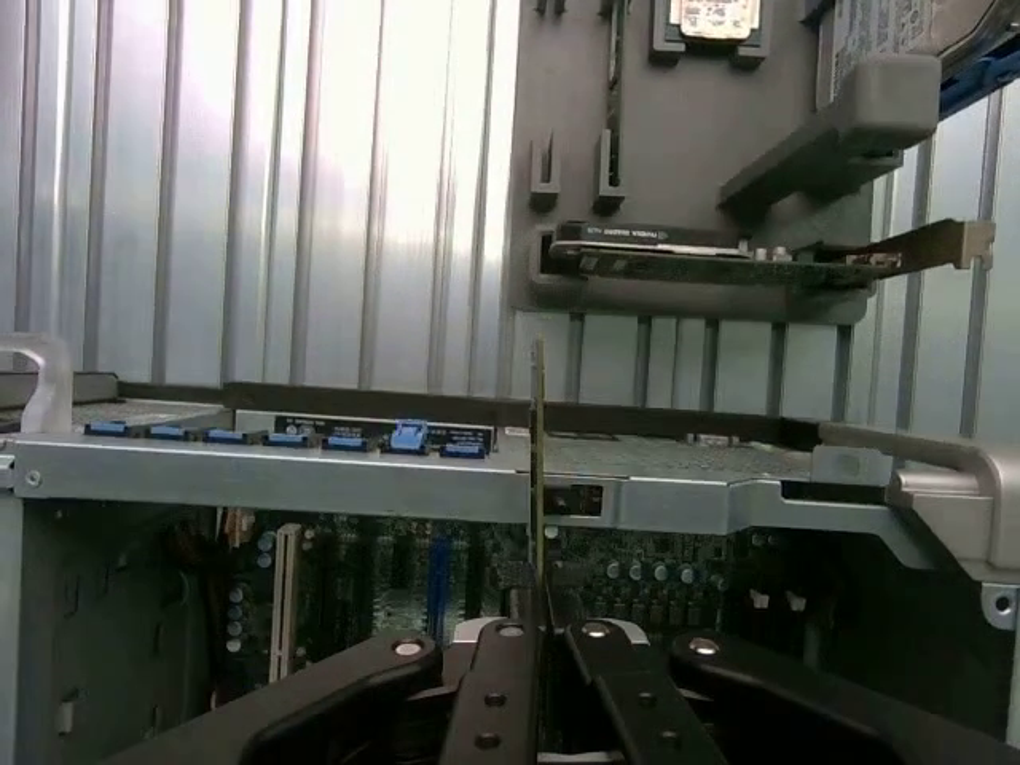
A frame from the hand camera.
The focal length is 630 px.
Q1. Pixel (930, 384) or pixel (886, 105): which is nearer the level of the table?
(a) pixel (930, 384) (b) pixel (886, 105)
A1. (a)

